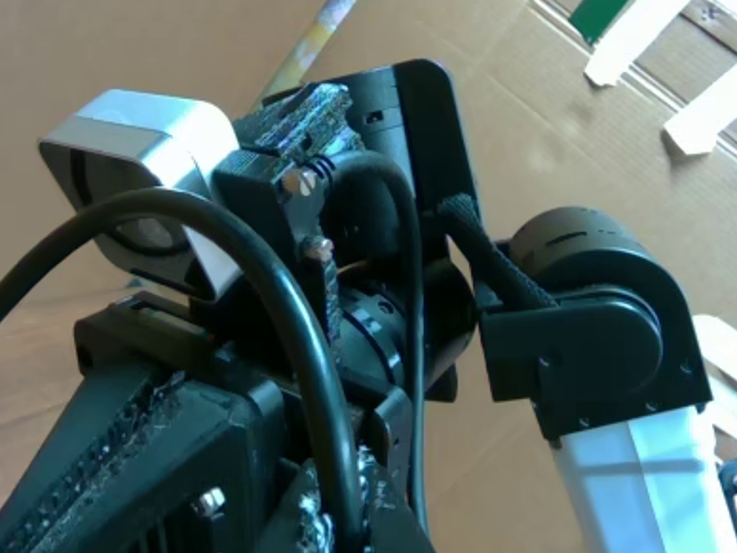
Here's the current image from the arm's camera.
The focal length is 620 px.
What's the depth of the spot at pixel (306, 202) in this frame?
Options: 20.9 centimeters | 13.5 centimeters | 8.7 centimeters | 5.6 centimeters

13.5 centimeters

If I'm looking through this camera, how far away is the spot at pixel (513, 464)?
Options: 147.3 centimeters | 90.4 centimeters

90.4 centimeters

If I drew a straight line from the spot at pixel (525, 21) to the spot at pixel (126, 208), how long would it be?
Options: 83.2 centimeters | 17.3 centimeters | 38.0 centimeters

83.2 centimeters

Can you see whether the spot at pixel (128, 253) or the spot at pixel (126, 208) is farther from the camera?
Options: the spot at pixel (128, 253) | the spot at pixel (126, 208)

the spot at pixel (128, 253)

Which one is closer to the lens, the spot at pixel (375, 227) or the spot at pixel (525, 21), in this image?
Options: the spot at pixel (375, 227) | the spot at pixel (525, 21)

the spot at pixel (375, 227)

